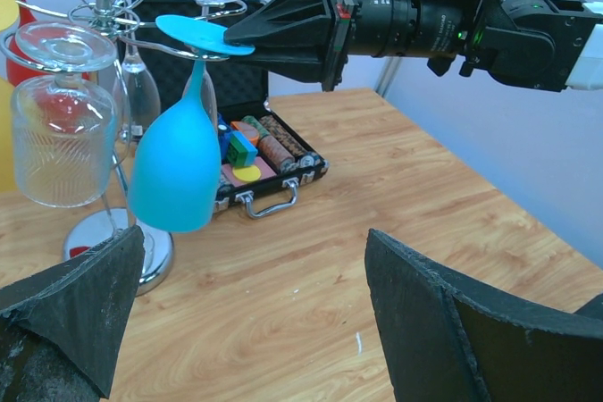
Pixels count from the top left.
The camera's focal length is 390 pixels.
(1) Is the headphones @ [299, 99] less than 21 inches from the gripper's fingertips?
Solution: not in frame
(2) If the gripper were to line up with the rack @ [104, 10], would it shift left or right?
Solution: left
